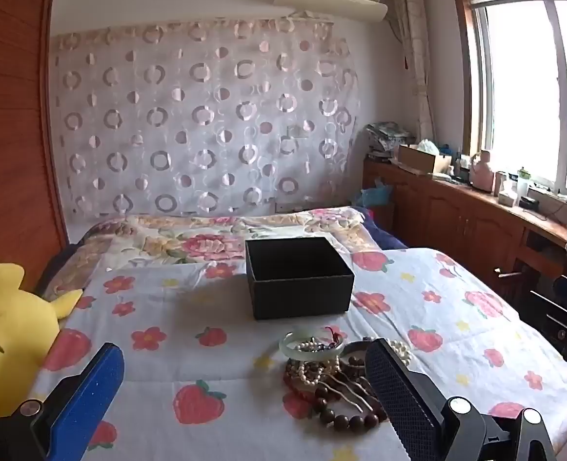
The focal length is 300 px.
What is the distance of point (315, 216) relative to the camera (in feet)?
5.190

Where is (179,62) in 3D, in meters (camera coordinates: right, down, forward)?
(-0.684, -1.214, 1.796)

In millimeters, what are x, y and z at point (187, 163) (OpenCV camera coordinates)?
(-684, -495, 2062)

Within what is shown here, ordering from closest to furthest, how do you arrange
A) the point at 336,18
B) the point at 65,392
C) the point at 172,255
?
the point at 65,392, the point at 172,255, the point at 336,18

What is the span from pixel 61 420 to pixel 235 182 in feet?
7.293

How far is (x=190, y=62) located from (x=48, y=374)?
2127 mm

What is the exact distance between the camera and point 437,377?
27.2 cm

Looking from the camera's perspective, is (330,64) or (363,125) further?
(363,125)

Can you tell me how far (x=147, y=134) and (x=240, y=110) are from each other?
685 mm

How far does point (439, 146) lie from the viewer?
2.009 m

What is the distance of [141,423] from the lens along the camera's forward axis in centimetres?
20.5

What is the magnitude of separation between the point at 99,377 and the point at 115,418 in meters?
0.200

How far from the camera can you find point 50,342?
474mm

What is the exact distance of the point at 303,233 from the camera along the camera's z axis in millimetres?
1411

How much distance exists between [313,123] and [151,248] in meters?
1.577

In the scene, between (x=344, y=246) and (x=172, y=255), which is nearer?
(x=172, y=255)

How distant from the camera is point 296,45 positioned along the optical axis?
6.433 feet

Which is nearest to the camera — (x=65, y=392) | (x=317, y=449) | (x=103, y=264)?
(x=65, y=392)

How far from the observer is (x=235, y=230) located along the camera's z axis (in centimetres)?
140.1

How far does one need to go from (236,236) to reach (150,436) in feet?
3.776

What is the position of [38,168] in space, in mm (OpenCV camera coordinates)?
(-969, -283, 894)

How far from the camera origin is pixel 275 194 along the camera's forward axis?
91.77 inches

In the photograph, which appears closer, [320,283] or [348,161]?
[320,283]
